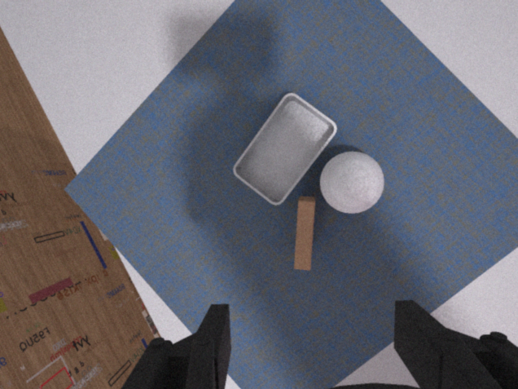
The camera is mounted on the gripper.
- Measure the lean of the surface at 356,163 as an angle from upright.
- About 51°
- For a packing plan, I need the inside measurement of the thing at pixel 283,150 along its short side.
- About 0.046 m
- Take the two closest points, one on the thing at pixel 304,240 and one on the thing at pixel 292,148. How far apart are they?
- About 0.009 m
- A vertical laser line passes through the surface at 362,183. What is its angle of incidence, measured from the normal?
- About 12°
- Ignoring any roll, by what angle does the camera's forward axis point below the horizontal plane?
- About 80°
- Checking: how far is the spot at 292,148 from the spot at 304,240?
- About 0.082 m
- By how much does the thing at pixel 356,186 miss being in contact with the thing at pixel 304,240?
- About 0.007 m
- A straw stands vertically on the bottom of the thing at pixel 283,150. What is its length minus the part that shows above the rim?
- About 0.020 m
